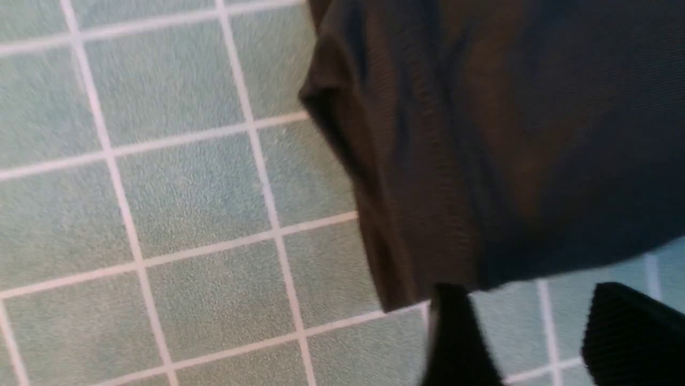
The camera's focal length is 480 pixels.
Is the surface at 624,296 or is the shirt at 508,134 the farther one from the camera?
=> The shirt at 508,134.
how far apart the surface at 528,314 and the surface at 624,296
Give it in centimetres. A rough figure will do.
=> 9 cm.
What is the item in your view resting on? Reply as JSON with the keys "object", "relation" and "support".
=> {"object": "dark cloth", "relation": "on", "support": "tiled surface"}
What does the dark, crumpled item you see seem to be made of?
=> Woven fabric
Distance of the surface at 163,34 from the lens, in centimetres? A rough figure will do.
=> 16 cm.
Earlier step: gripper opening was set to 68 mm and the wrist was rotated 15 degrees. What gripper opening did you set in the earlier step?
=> 68 mm
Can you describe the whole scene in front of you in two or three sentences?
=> A dark, crumpled piece of cloth with a stitched edge lies across the upper right of a tiled surface. The tiles are a muted blue-green with pale lines between them. Blurry black shapes, probably the gripper's fingers, poke in at the bottom right.
